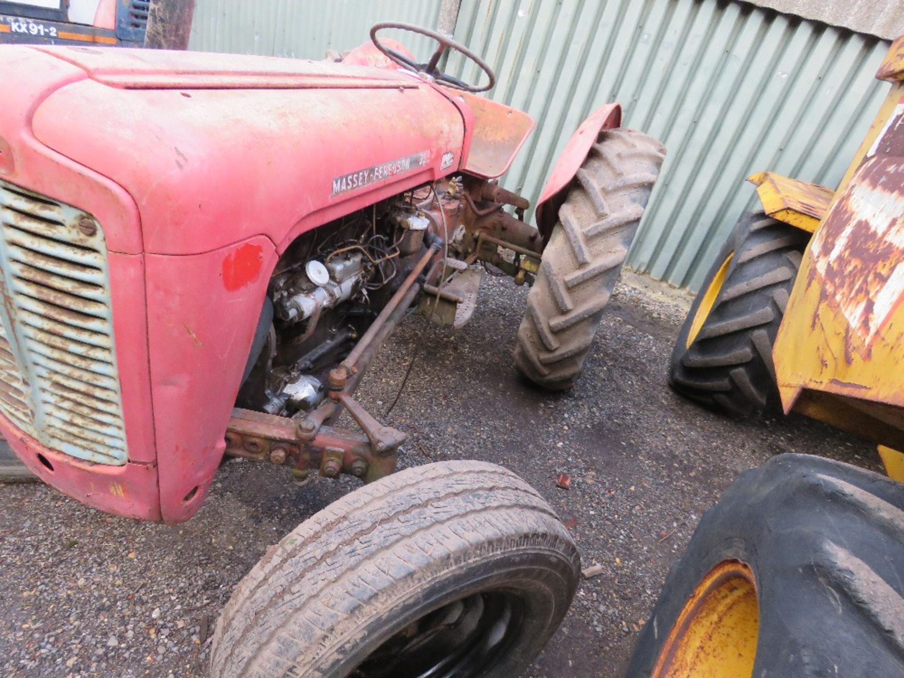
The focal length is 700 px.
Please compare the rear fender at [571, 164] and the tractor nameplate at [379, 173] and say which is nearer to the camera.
the tractor nameplate
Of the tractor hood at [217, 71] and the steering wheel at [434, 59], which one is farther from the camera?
the steering wheel
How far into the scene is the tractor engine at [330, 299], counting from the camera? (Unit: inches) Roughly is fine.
It's about 77 in away.
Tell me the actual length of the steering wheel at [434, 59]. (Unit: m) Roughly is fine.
My estimate is 0.50 m.
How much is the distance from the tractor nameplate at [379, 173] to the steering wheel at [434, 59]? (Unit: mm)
That's roughly 892 mm.
